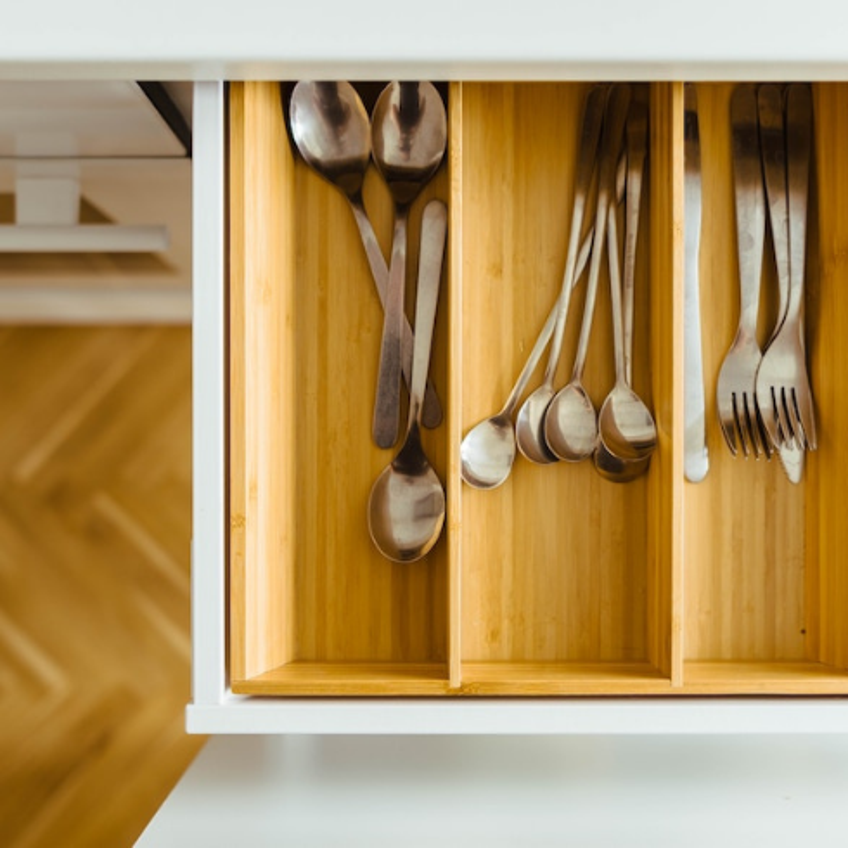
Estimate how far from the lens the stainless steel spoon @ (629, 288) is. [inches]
32.9 in or so.
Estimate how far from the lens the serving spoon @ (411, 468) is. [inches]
32.7 in or so.
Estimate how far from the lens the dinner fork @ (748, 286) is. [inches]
32.7 in or so.
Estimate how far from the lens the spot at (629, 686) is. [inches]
29.4 in or so.
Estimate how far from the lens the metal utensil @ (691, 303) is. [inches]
32.6 in or so.
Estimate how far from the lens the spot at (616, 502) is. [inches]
33.4 in or so.
